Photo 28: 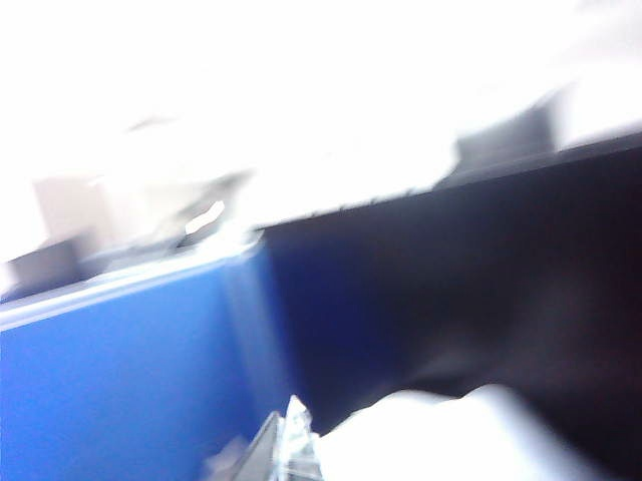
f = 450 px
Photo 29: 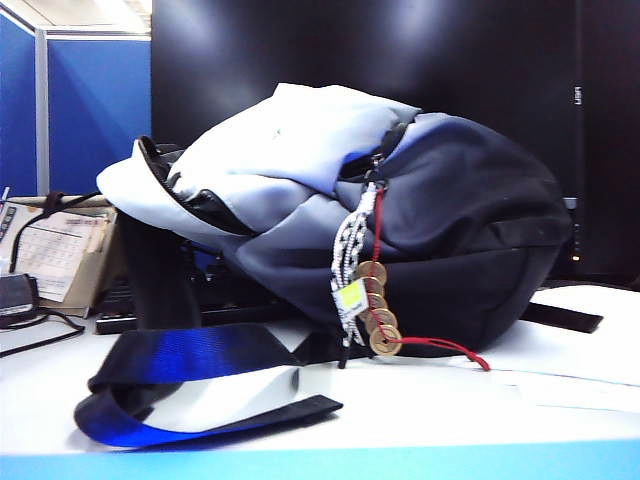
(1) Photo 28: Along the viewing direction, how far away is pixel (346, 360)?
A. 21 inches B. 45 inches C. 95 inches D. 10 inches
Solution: A. 21 inches
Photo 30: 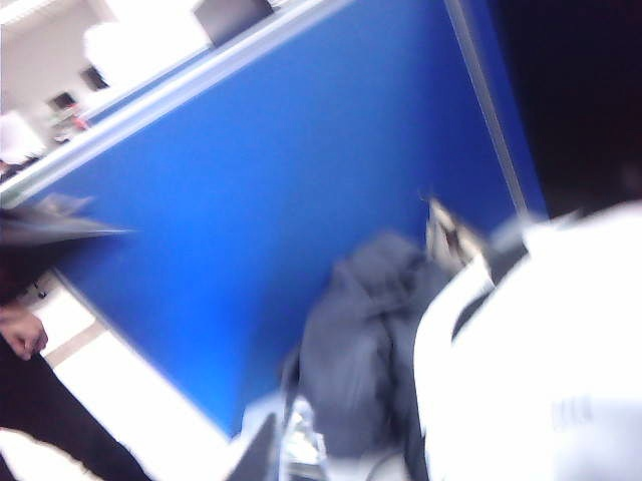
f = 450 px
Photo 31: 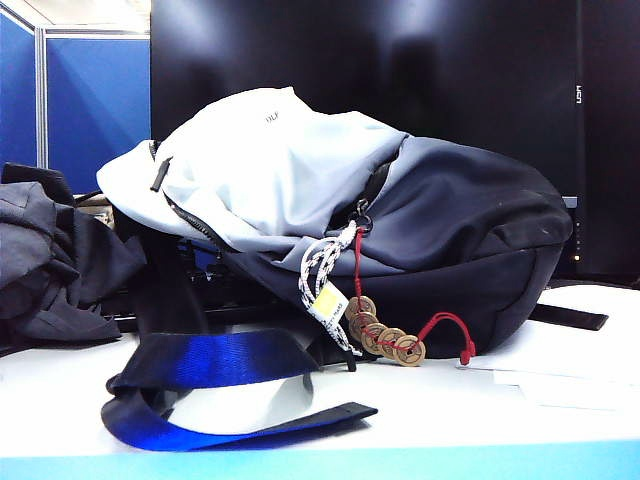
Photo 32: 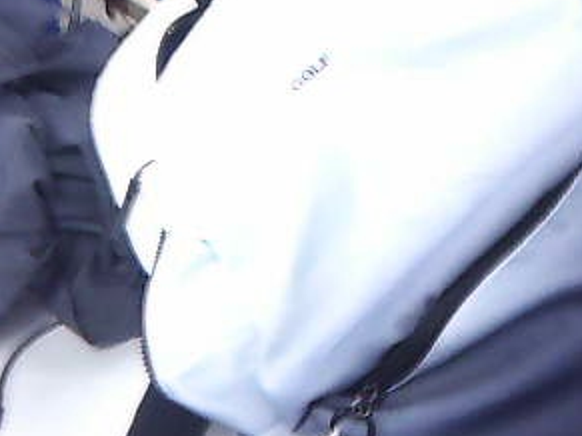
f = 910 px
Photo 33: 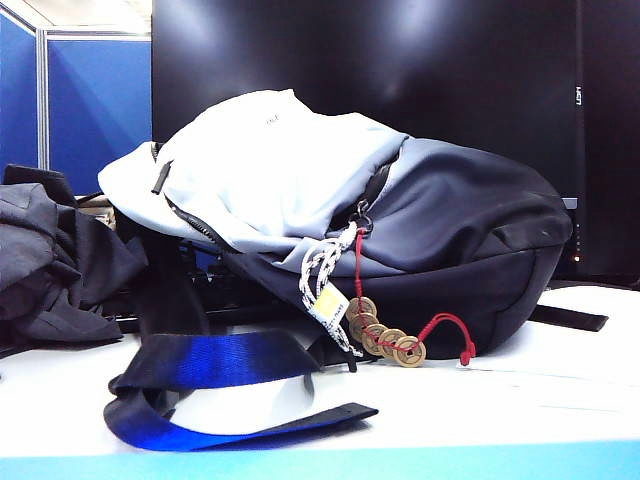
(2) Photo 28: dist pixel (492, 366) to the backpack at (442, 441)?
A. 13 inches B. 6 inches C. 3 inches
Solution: C. 3 inches
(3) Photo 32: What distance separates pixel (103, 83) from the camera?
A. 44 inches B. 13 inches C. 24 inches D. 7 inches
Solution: C. 24 inches
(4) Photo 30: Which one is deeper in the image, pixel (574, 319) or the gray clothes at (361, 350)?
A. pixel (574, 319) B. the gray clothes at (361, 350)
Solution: B. the gray clothes at (361, 350)
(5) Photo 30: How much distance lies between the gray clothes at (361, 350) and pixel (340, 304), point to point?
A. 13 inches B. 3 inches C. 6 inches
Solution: B. 3 inches
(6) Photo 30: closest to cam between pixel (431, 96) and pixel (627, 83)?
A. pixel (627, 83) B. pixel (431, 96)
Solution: A. pixel (627, 83)
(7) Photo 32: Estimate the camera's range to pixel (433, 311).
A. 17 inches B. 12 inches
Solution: A. 17 inches
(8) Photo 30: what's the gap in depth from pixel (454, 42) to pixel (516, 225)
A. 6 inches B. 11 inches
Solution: A. 6 inches
